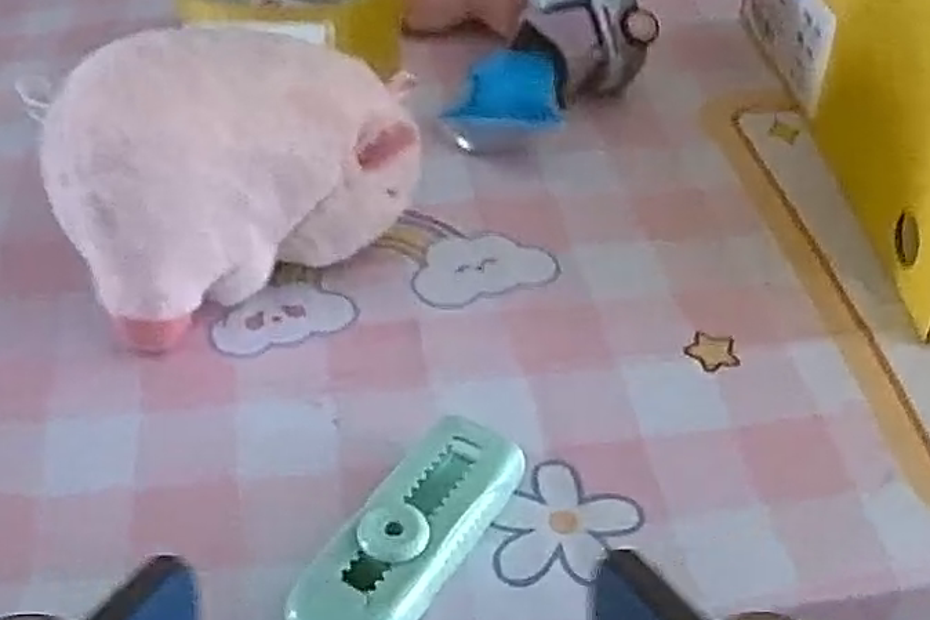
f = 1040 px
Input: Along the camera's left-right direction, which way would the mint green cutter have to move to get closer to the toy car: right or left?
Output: Right.
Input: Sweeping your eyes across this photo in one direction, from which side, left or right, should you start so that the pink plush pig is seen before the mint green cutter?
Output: Left.
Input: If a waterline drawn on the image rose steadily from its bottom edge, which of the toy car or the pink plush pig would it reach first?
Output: The pink plush pig.
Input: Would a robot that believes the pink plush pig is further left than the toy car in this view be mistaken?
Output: No.
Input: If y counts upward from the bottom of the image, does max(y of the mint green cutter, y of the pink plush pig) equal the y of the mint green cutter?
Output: No.
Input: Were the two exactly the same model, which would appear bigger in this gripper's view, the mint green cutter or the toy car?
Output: The mint green cutter.
